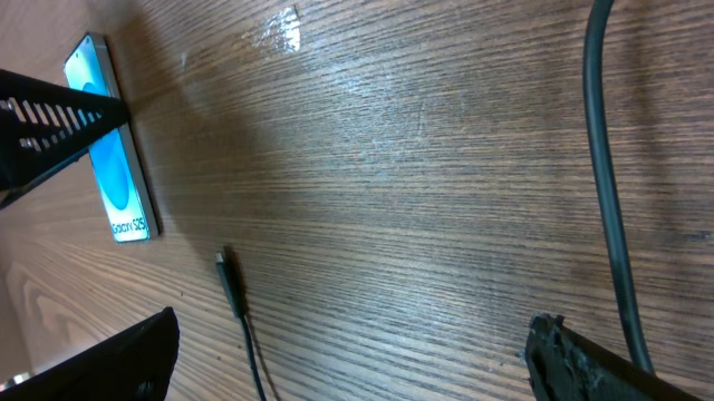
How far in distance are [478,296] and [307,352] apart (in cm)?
10.2

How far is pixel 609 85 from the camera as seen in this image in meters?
0.093

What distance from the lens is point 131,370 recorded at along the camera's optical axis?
75 mm

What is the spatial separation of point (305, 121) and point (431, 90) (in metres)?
0.059

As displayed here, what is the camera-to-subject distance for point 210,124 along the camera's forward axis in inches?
7.68

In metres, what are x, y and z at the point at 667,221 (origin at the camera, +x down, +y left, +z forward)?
(0.006, -0.081, 0.092)

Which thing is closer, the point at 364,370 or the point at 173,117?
the point at 364,370

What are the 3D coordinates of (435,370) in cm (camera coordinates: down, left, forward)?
(6.8, -3.3, 14.4)

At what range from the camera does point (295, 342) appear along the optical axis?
0.193 m

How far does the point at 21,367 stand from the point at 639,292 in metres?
0.948

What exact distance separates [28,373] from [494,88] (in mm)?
945

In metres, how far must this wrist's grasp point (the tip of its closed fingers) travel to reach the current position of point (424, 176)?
0.061

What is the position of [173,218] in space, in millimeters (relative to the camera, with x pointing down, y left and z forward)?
(13, 120, 240)

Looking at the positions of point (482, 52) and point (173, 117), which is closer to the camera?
point (482, 52)

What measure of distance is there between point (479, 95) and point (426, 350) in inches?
3.89

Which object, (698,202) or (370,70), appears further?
(370,70)

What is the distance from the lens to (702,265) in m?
0.090

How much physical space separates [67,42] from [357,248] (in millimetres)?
298

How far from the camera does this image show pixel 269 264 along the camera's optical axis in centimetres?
19.1

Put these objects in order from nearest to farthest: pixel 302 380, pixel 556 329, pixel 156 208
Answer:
pixel 556 329, pixel 302 380, pixel 156 208

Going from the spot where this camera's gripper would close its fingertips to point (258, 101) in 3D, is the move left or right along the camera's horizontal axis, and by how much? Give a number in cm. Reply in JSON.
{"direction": "left", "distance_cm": 4.5}

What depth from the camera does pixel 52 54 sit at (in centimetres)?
30.3

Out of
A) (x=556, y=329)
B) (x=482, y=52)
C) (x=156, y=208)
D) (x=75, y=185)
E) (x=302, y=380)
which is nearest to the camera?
(x=556, y=329)

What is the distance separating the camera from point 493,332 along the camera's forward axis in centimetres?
12.6

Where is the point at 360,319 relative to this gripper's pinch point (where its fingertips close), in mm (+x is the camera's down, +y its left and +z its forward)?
(19, -3, 67)

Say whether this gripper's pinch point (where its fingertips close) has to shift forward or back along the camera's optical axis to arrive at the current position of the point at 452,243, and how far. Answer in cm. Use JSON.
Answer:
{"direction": "forward", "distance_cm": 3.3}

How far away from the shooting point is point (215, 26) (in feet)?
0.579
